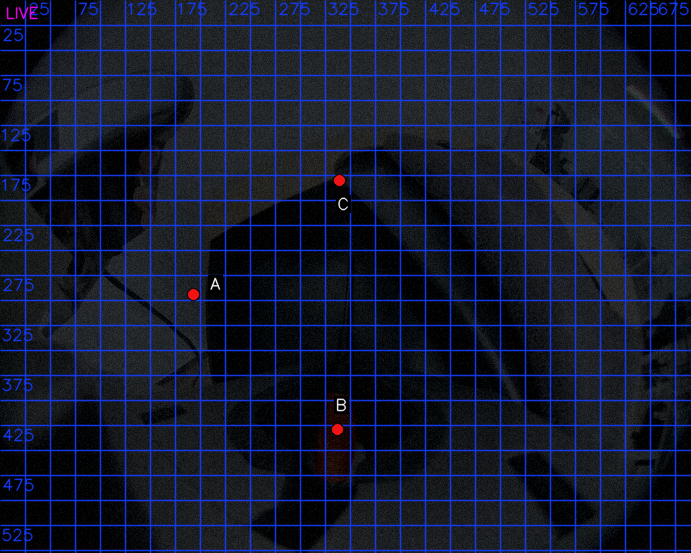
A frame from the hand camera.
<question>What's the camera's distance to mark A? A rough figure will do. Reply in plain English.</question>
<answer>It's roughly 38 cm from the lens.</answer>
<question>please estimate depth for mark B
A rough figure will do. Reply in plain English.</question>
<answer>Close to 8 cm.</answer>
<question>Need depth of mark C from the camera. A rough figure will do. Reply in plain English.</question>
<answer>Around 13 cm.</answer>
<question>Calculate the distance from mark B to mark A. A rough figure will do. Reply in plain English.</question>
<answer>That's roughly 53 cm.</answer>
